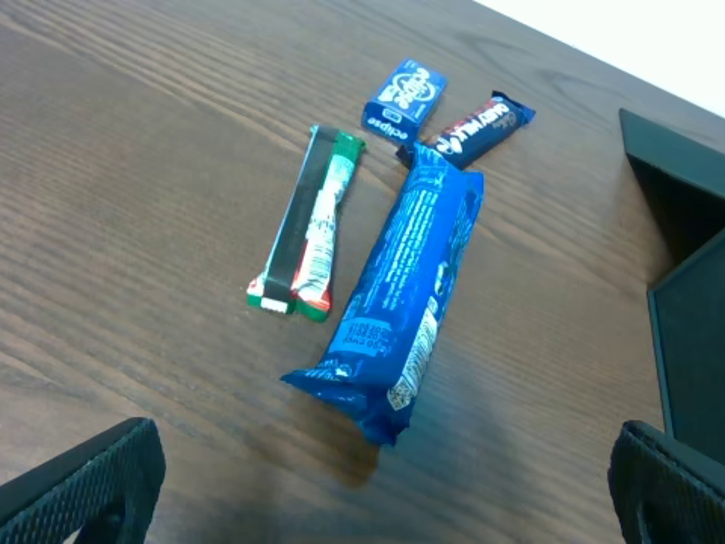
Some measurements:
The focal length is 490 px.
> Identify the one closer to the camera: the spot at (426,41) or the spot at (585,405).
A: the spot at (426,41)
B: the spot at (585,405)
B
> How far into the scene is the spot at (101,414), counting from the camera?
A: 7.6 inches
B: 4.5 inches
A
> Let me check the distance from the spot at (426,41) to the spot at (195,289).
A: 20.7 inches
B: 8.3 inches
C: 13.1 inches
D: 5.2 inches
C
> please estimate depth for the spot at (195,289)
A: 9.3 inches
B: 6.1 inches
A
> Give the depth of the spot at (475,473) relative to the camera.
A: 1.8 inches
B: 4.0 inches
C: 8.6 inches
C
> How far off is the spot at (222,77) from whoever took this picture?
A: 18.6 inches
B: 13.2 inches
B
